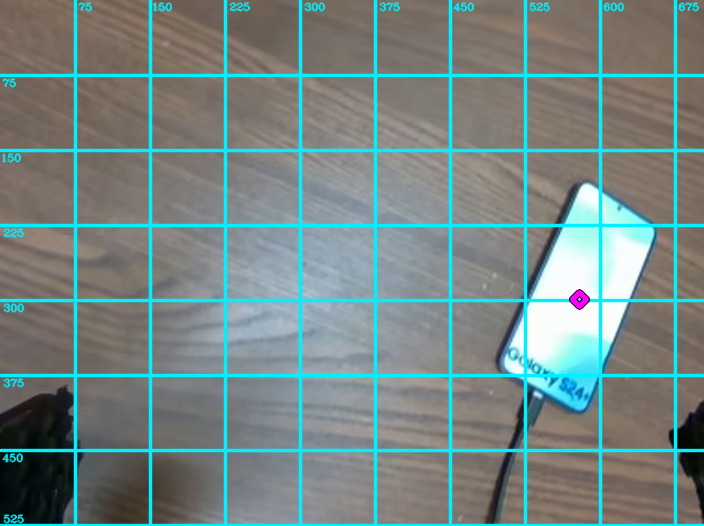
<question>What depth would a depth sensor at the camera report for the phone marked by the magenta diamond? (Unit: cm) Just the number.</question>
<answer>43.3</answer>
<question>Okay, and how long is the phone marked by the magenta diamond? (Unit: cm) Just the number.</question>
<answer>15.4</answer>
